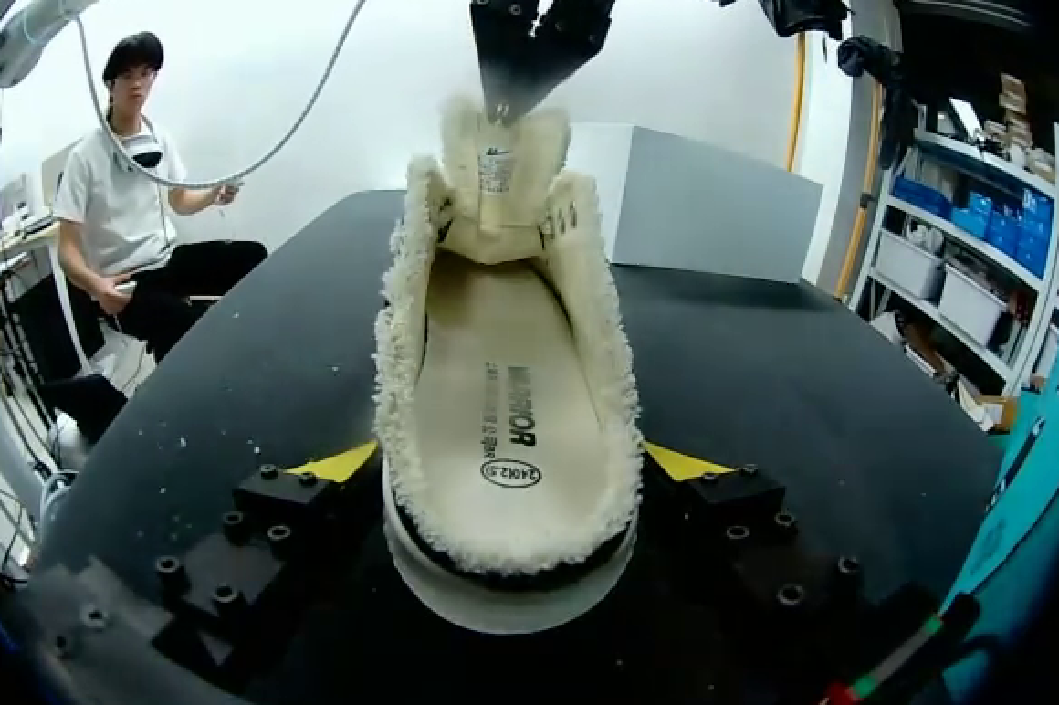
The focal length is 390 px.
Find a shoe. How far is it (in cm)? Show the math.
Pixel: (470, 473)
Edge pixels: (378, 367), (630, 367)
Size in the image = 630 − 378 = 252 px
Real size ≈ 7.1 cm
Distance = focal length × real size ÷ size in the image = 390 × 7.1 ÷ 252 = 11.0 cm
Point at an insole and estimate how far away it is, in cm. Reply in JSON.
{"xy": [506, 426], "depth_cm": 12.1}
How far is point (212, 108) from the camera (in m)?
1.038
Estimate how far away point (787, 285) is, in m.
0.399
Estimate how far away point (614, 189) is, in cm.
36.9
